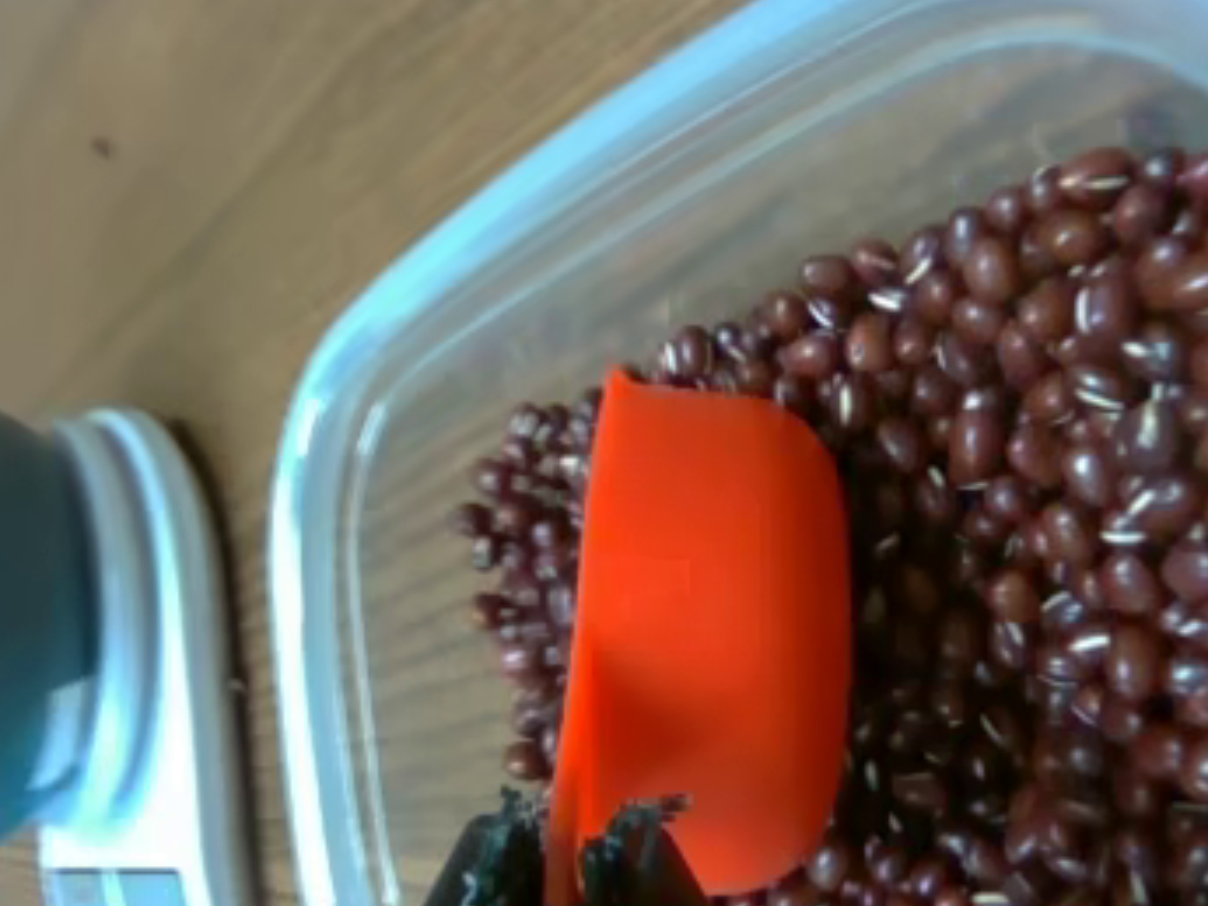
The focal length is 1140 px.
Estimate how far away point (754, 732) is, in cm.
11.9
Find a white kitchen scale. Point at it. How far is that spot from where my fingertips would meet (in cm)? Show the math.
Where the fingertips would meet: at (600, 879), depth ≈ 9.5 cm
White kitchen scale: at (141, 841), depth ≈ 36.3 cm
Forward = object depth − fingertip depth = 36.3 − 9.5 = 26.8 cm
Right of the fingertips ≈ -14.8 cm
Down from the fingertips ≈ 8.7 cm
Straight-line distance = √(forward² + right² + down²) = √(26.8² + (-14.8)² + 8.7²) = 31.8 cm
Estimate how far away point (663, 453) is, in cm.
12.8
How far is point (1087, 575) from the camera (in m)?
0.13
